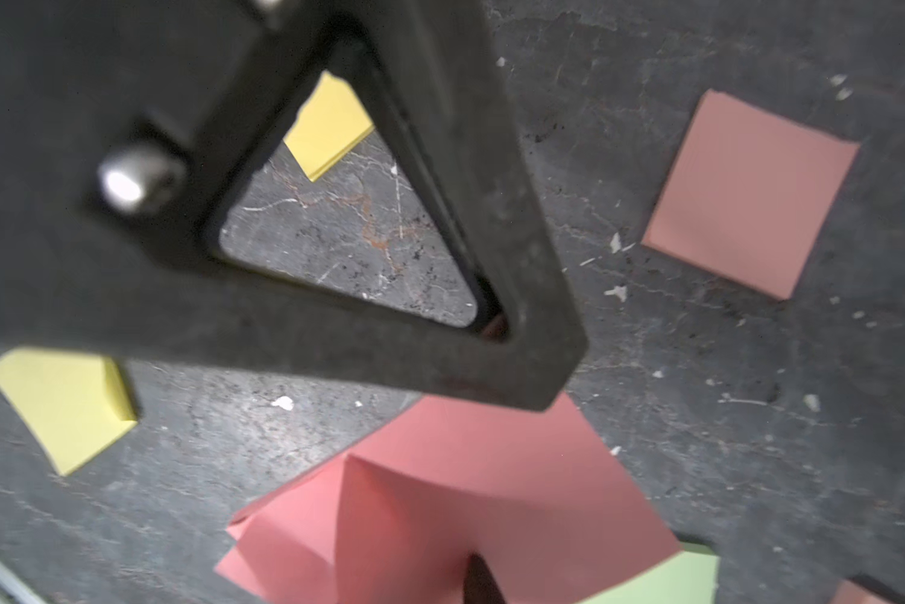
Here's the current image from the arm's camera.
<question>Which side of the image should the pink page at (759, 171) move toward to become horizontally centred? Return JSON.</question>
<answer>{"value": "left"}</answer>
<question>From this view, does the pink page appear narrower than 4 cm? Return JSON.</question>
<answer>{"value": false}</answer>
